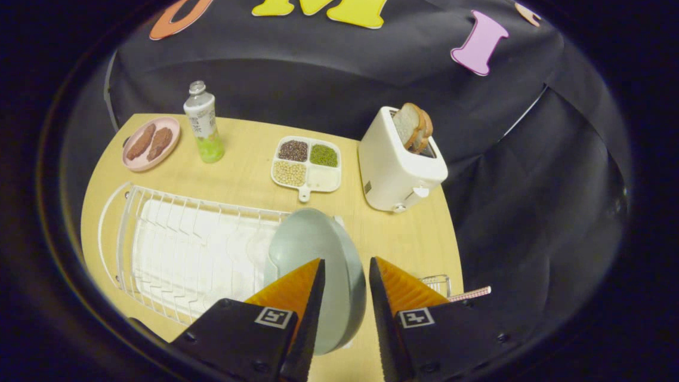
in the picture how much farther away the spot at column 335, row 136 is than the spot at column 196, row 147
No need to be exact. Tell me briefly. Estimated 17 cm.
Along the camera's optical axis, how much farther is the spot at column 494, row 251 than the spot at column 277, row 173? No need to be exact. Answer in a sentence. It's 14 cm deeper.
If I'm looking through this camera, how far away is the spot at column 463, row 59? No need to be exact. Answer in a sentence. That's 35 cm.
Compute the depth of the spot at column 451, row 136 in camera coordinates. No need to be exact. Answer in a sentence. I'd estimate 64 cm.
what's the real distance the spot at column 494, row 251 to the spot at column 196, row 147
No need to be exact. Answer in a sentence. They're about 112 cm apart.
